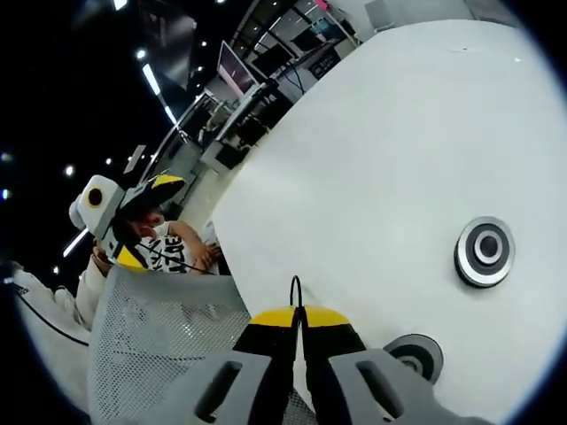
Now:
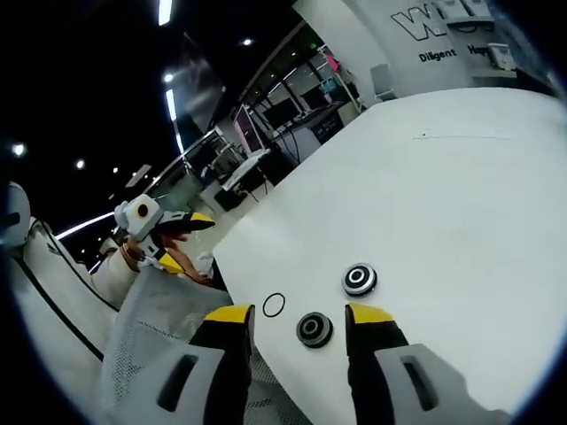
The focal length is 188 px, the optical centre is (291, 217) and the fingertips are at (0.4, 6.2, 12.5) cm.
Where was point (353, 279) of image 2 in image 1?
[482, 256]
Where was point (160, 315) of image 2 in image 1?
[140, 330]
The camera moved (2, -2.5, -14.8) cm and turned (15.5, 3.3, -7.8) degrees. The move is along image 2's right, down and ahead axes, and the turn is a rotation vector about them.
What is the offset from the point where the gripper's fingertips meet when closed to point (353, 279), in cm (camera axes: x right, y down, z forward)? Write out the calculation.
Same point in image 1: (482, 256)
Lens distortion: too large to triangulate
Depth ≈ 20.4 cm
Right of the camera ≈ 7.4 cm
Down from the camera ≈ 7.3 cm
From the fingertips = (right, down, depth) − fingertips = (7.4, 7.3, 20.4) − (0.4, 6.2, 12.5) = (7.0, 1.1, 7.9) cm
Between the fingers? no
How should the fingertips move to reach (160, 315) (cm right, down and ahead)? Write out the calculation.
Same point in image 1: (140, 330)
Lens distortion: too large to triangulate
Depth ≈ 21.8 cm
Right of the camera ≈ -21.1 cm
Down from the camera ≈ 15.9 cm
From the fingertips = (right, down, depth) − fingertips = (-21.1, 15.9, 21.8) − (0.4, 6.2, 12.5) = (-21.5, 9.7, 9.3) cm
Between the fingers? no
